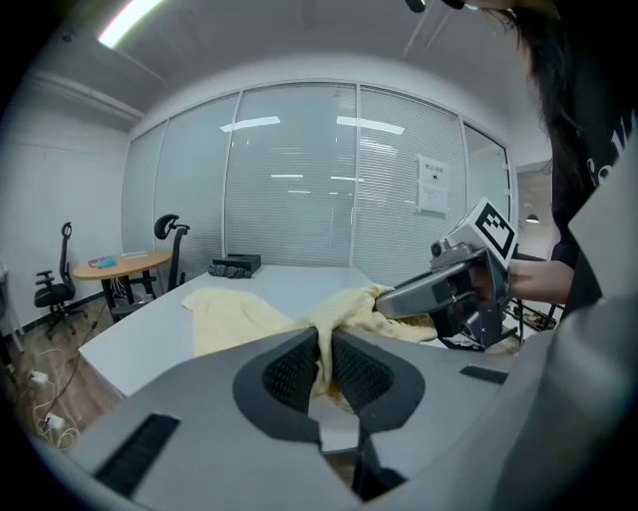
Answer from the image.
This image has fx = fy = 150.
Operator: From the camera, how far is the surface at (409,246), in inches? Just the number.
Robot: 44
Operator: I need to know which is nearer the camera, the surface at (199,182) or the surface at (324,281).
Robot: surface at (324,281)
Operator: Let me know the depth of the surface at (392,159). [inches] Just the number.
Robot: 39
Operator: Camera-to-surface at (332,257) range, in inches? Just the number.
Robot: 45
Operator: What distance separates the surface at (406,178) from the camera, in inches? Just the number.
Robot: 40
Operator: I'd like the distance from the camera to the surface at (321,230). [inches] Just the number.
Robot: 44
